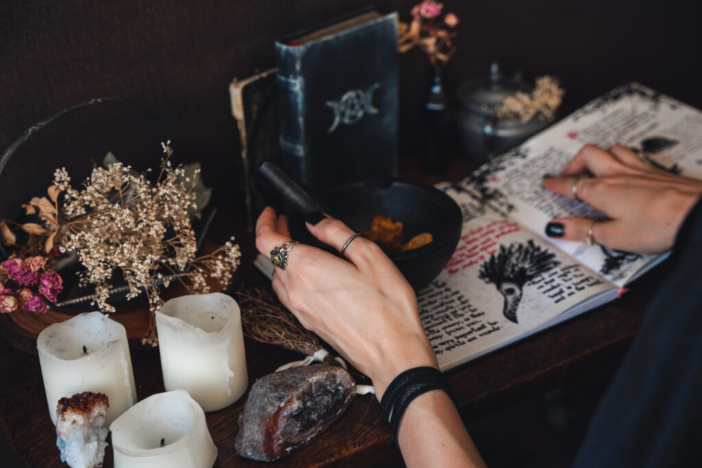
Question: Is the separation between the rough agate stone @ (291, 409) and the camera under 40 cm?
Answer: No

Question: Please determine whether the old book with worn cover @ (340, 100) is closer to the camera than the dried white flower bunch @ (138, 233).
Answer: No

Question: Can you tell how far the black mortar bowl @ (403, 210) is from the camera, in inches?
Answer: 38.2 in

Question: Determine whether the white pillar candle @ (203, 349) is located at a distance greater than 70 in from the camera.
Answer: No

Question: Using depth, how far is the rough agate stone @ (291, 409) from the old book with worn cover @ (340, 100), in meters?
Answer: 0.371 m

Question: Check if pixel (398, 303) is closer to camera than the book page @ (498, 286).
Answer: Yes

